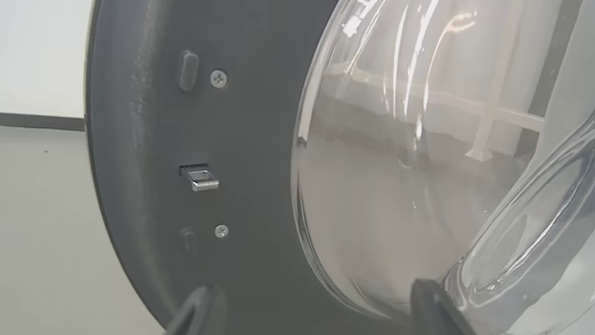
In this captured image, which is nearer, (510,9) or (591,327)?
(510,9)

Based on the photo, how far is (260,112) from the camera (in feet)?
0.742

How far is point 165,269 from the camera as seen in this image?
9.00 inches

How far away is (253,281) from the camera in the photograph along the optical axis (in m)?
0.259

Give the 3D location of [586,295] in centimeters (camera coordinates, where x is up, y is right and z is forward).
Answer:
(-9.3, 21.5, 31.7)

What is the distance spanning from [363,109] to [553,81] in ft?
0.387

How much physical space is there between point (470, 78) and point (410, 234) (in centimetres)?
9.3

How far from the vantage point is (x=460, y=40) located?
24.1 cm

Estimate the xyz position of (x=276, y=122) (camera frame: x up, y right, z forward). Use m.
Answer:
(0.020, -0.009, 0.232)

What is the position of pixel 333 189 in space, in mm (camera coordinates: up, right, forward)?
(-12, 21, 255)

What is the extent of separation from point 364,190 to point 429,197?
0.039 meters

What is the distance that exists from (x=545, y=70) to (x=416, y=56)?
8.5 cm

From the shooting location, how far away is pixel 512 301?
30.3 centimetres

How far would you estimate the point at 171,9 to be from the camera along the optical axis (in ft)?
0.640

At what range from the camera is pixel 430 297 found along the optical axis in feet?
0.294

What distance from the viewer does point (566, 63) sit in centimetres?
26.7

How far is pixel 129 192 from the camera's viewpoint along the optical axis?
0.211m

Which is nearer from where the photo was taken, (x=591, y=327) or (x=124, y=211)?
(x=124, y=211)

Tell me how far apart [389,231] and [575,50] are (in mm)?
149

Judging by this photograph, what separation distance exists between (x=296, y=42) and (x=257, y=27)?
0.78 inches
